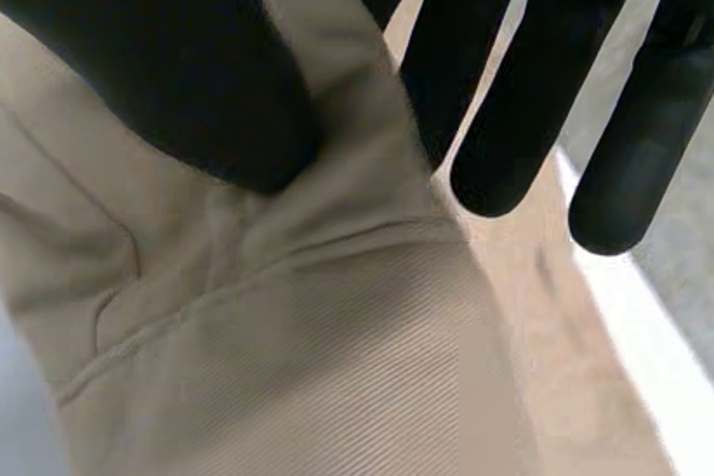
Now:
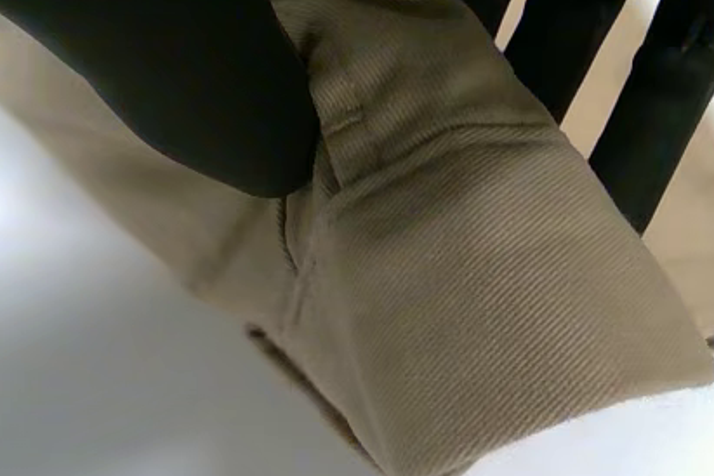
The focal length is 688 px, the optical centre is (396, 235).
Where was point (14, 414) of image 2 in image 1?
out of view
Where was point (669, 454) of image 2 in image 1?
out of view
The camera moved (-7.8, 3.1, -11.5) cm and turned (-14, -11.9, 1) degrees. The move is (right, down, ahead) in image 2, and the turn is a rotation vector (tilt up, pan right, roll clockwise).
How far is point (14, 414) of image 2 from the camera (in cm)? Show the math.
Same point in image 1: out of view, so can't triangulate
Estimated depth ≈ 17.2 cm
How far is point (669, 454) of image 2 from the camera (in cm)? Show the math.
Same point in image 1: out of view, so can't triangulate
Estimated depth ≈ 29.7 cm
